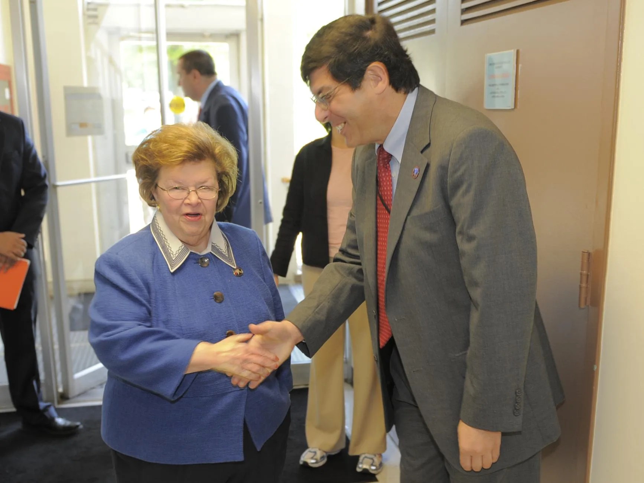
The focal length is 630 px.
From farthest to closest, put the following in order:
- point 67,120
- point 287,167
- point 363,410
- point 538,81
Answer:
point 287,167 > point 67,120 > point 363,410 > point 538,81

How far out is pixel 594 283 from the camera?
166 centimetres

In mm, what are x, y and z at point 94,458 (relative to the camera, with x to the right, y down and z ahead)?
(-1095, 1044, 3029)

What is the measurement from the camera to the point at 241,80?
3574 millimetres

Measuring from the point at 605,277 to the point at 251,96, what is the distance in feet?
7.83

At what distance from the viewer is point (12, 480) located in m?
2.83

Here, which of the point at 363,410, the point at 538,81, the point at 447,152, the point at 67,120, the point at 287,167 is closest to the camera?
the point at 447,152

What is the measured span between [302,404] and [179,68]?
6.70 ft

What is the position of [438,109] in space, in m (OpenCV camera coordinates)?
(0.27, -0.30, 1.43)

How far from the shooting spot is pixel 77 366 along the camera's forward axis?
379 centimetres

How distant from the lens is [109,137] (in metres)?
3.68

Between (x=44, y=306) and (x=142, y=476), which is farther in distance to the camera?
(x=44, y=306)

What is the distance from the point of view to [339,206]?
279cm

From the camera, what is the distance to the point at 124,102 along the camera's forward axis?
12.1 ft

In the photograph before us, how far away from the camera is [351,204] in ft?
9.13

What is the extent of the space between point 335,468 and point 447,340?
1.67 metres

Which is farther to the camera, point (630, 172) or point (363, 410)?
point (363, 410)

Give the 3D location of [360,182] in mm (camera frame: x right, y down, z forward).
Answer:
(101, -157, 1670)

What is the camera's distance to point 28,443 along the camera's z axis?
3.18m

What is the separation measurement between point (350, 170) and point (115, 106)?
1651 mm

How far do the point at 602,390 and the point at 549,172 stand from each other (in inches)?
24.2

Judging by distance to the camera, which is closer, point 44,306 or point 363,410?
point 363,410

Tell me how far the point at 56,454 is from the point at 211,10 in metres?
2.46
